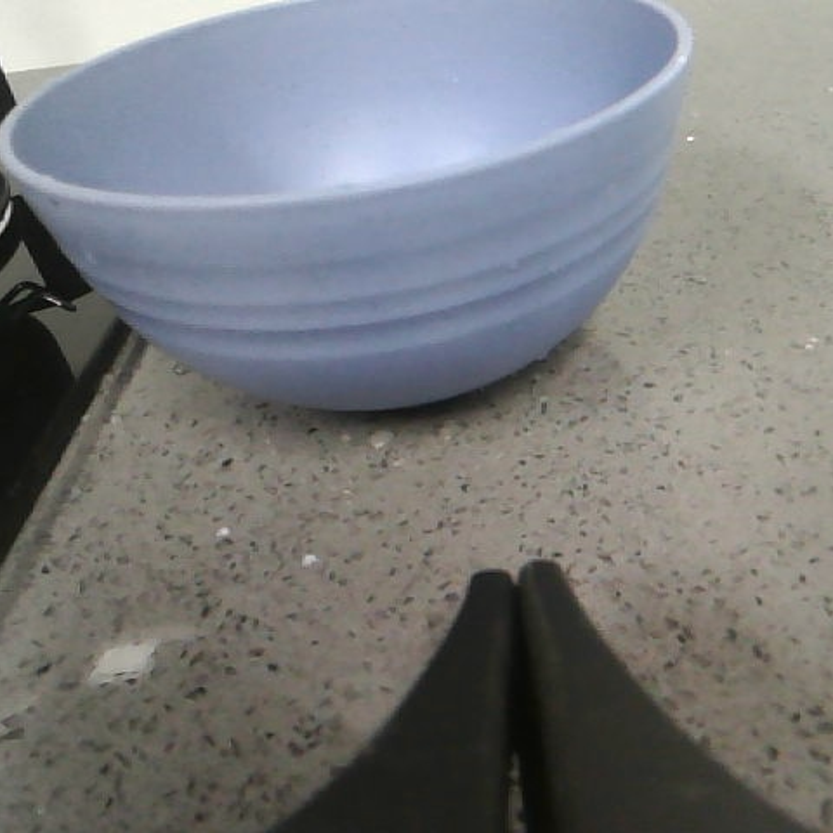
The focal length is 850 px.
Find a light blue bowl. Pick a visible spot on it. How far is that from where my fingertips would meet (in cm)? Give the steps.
Where the fingertips would meet: pixel (525, 629), depth: about 11.7 cm
Light blue bowl: pixel (349, 203), depth: about 13.3 cm
Ahead = object depth - fingertip depth = 13.3 - 11.7 = 1.6 cm
Right of the fingertips: about -2.7 cm
Down from the fingertips: about -6.2 cm
Straight-line distance = sqrt(ahead^2 + right^2 + down^2) = sqrt(1.6^2 + (-2.7)^2 + (-6.2)^2) = 6.9 cm
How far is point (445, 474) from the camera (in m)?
0.19
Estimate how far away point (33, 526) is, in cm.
18.9
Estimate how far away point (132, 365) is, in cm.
23.8
